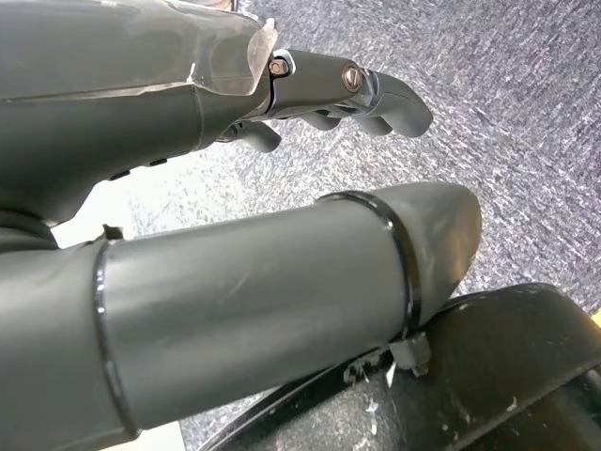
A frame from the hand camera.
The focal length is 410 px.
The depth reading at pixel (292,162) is 36.3 inches.
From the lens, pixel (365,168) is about 30.2 inches away.
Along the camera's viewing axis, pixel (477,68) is 25.1 inches out.
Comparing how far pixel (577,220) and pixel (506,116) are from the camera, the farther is pixel (506,116).
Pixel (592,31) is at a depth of 20.5 inches.
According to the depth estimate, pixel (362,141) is 31.0 inches from the camera.
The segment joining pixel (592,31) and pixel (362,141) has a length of 15.5 inches.
